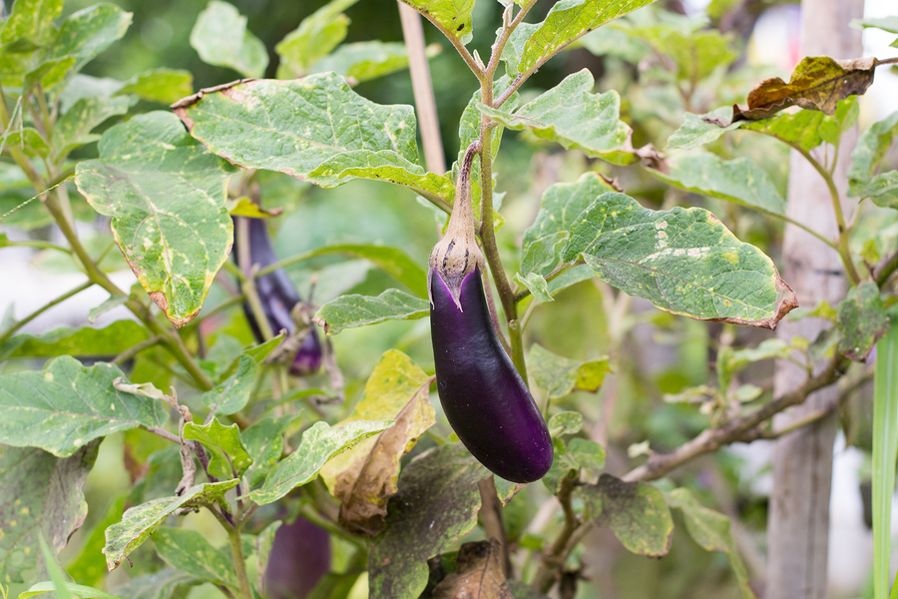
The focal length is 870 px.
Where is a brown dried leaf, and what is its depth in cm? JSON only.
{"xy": [809, 87], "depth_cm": 48.8}
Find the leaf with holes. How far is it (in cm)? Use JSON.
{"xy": [162, 208], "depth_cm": 52.5}
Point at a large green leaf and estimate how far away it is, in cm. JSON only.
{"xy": [296, 123], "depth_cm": 50.0}
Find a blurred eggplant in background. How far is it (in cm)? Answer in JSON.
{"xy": [277, 299], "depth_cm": 74.3}
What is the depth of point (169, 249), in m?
0.51
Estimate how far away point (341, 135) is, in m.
0.50
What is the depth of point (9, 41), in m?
0.61
